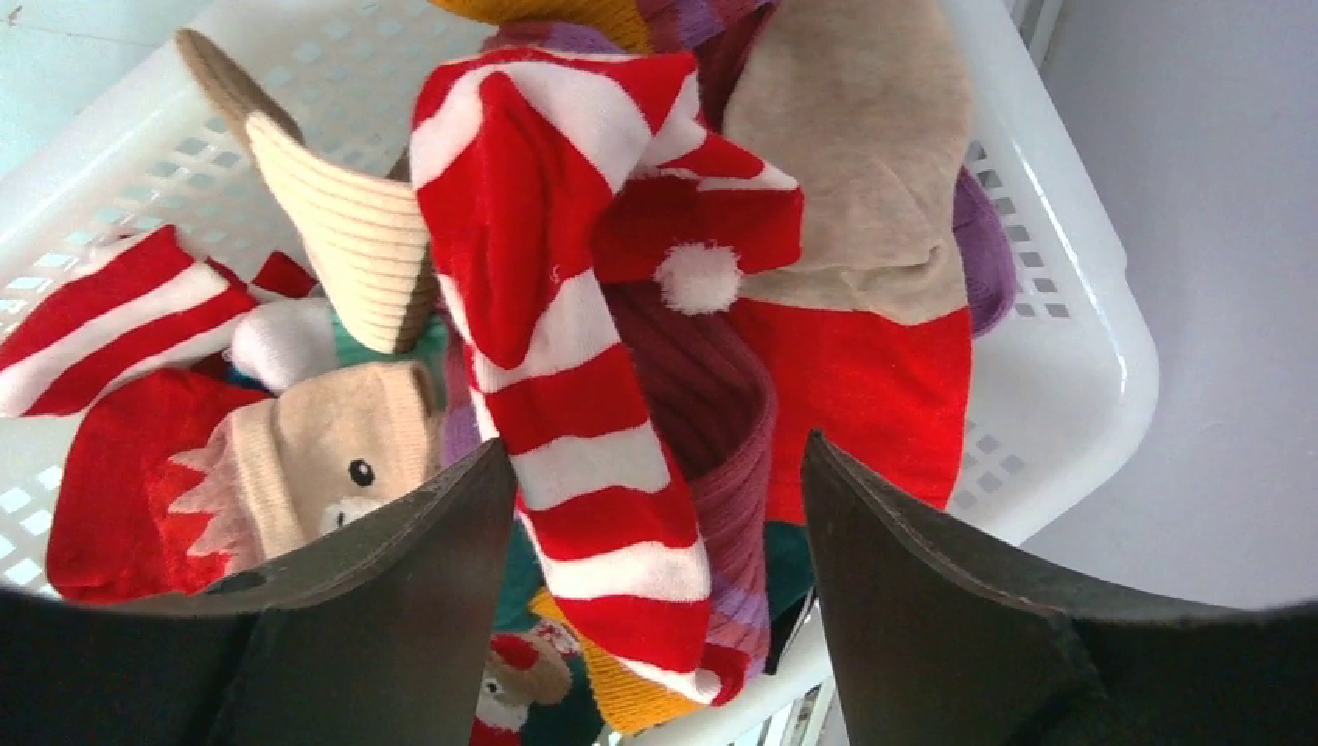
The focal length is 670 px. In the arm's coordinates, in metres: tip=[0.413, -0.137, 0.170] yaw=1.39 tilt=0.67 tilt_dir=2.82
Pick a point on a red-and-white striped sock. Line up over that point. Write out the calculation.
Red-and-white striped sock: at (583, 190)
Going straight down, the gripper lands at: (657, 449)
Offset right in the picture: about -0.015 m
Offset up in the picture: about 0.055 m
Picture right, in the arm's axes = (cos(yaw), sin(yaw)) = (cos(1.39), sin(1.39)) = (0.180, 0.984)
Picture up, in the arm's axes = (-sin(yaw), cos(yaw)) = (-0.984, 0.180)
Move = offset right * picture right + offset up * picture up = -0.015 * (0.180, 0.984) + 0.055 * (-0.984, 0.180) = (-0.057, -0.005) m
Goal = tip + move = (0.413, -0.137) + (-0.057, -0.005) = (0.356, -0.142) m
Distance to move = sqrt((-0.057)^2 + (-0.005)^2) = 0.057 m
Lined up before moving (within 0.02 m)? 0.057 >= 0.02, so no
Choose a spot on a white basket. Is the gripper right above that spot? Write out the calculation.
White basket: at (143, 167)
Going straight down, the gripper lands at: (657, 449)
Offset right in the picture: about -0.132 m
Offset up in the picture: about 0.063 m
Picture right, in the arm's axes = (cos(yaw), sin(yaw)) = (cos(1.39), sin(1.39)) = (0.180, 0.984)
Picture up, in the arm's axes = (-sin(yaw), cos(yaw)) = (-0.984, 0.180)
Move = offset right * picture right + offset up * picture up = -0.132 * (0.180, 0.984) + 0.063 * (-0.984, 0.180) = (-0.086, -0.119) m
Goal = tip + move = (0.413, -0.137) + (-0.086, -0.119) = (0.327, -0.256) m
Distance to move = sqrt((-0.086)^2 + (-0.119)^2) = 0.147 m
Lined up (within 0.02 m)? 0.147 >= 0.02, so no
